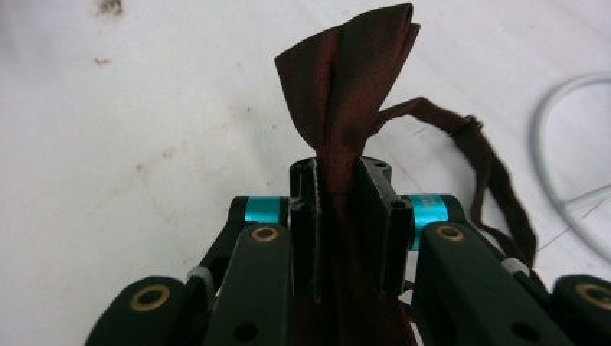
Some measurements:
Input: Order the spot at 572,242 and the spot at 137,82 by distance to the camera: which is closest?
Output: The spot at 572,242
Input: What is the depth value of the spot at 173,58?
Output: 0.210 m
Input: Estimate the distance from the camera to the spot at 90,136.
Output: 0.184 m
